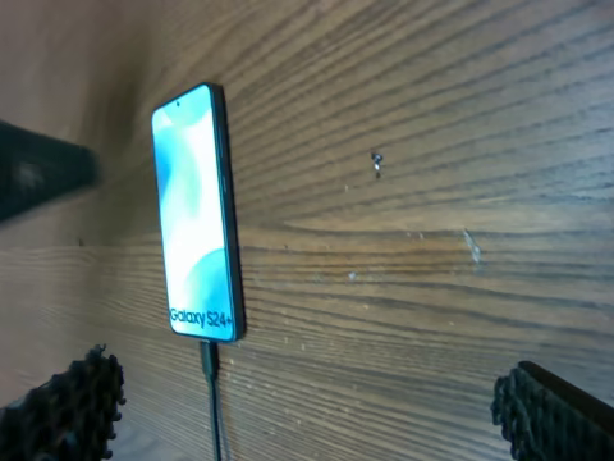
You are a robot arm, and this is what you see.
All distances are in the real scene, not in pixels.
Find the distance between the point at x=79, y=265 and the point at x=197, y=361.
20.6 cm
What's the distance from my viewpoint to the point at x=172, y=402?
31.4 cm
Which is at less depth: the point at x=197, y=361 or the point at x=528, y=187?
The point at x=528, y=187
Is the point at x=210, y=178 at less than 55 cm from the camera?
Yes
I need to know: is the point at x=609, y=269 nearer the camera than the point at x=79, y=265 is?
Yes
